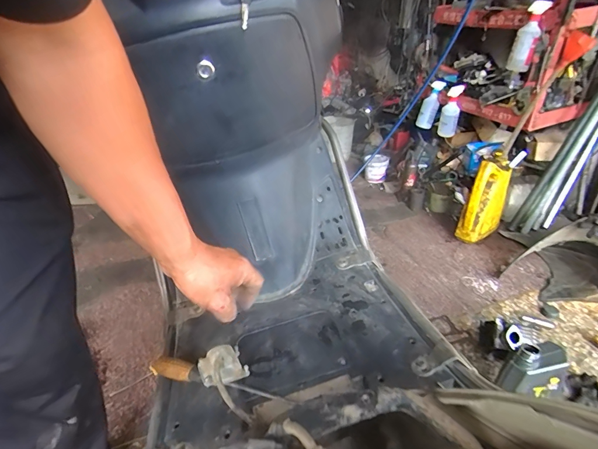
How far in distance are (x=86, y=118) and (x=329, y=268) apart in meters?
0.546

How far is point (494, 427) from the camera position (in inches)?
14.29

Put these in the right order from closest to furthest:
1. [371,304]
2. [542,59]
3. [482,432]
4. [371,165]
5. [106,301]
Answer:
1. [482,432]
2. [371,304]
3. [106,301]
4. [542,59]
5. [371,165]

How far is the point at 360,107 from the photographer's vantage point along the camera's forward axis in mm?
2080

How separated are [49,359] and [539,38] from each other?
1510mm

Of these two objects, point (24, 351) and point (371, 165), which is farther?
point (371, 165)

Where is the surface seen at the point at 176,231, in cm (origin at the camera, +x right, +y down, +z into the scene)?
(-12.4, 0.7, 38.0)

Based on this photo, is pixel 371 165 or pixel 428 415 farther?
pixel 371 165

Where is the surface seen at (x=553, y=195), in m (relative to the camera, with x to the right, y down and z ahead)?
(0.933, -0.106, 1.351)

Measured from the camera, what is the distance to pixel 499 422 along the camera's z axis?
1.187 feet

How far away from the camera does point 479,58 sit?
5.590 ft

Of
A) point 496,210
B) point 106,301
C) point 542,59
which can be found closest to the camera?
point 106,301

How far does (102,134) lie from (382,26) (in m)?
2.454

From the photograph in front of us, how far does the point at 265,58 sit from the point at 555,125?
1.275 metres

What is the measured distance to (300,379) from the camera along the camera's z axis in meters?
0.559

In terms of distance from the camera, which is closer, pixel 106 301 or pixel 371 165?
pixel 106 301

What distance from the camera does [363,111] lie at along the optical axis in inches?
81.80

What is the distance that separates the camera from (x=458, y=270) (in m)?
1.234

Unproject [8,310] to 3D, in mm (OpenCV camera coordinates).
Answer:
(-281, 83, 368)

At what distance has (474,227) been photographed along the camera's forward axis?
1.306 m

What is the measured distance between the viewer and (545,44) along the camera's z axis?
1.198m

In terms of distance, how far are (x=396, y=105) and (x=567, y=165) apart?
107.7 cm

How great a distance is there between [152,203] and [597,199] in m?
2.070
